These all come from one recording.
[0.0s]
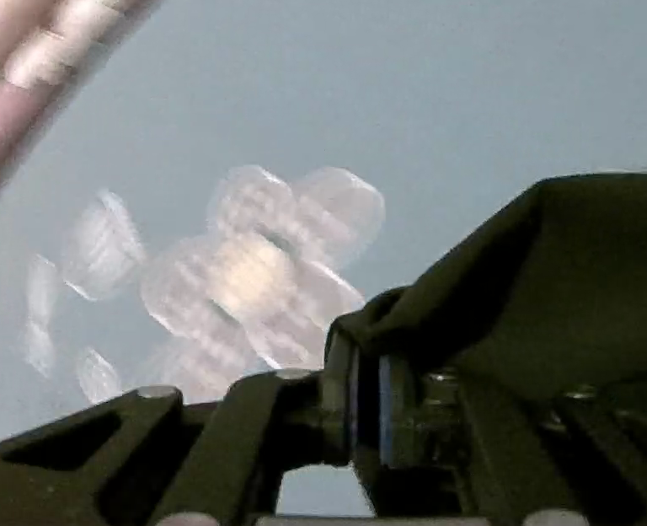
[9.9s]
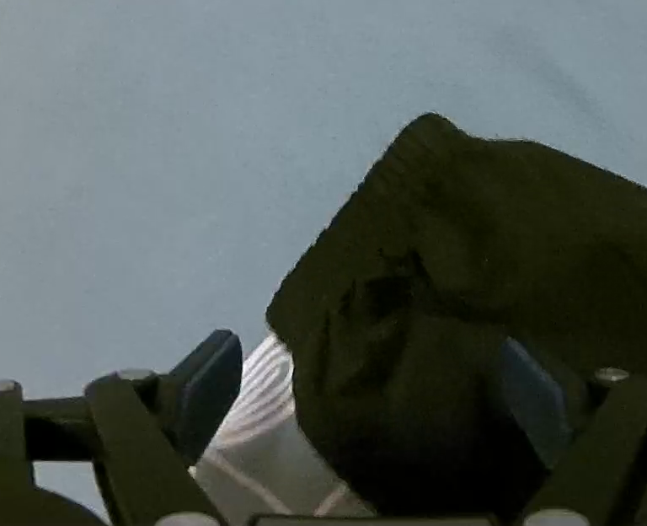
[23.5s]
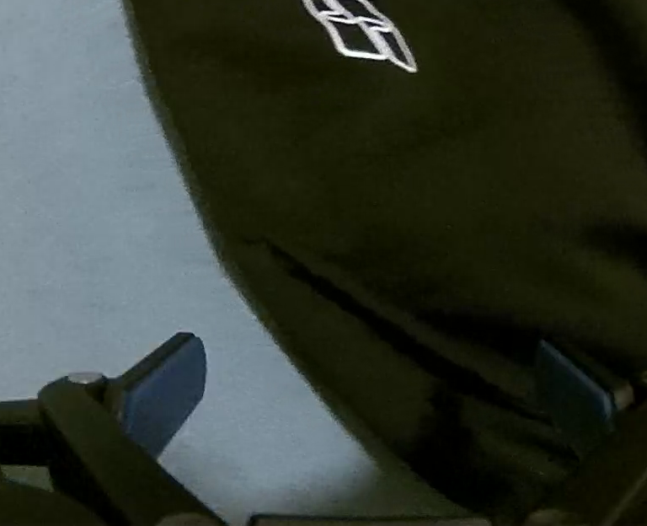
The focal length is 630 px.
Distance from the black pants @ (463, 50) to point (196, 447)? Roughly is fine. 15 centimetres
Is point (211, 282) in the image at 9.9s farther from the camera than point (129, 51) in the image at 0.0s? no
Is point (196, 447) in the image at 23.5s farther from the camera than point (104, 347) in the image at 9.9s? no
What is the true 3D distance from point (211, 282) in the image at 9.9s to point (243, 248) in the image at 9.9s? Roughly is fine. 2 centimetres
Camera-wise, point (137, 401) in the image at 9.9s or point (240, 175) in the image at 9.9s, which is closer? point (137, 401) in the image at 9.9s
